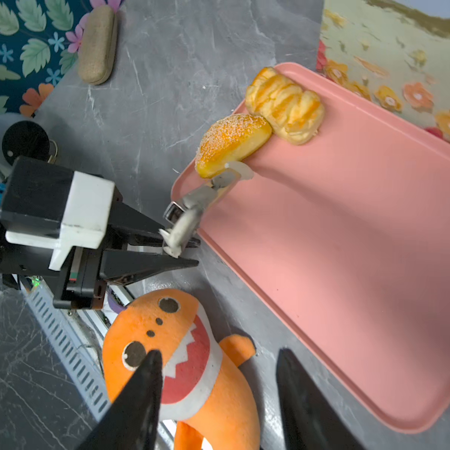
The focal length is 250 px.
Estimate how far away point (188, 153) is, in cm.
40.1
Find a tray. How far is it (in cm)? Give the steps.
Pixel: (396, 249)
Opposite edges: (315, 354), (435, 136)
Apparent size = √((435 - 315)² + (354 - 136)²) = 249 px
Actual size ≈ 27.4 cm
Depth = focal length × actual size / apparent size = 250 × 27.4 / 249 = 27.5 cm
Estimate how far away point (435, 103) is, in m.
0.264
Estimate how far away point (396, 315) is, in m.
0.273
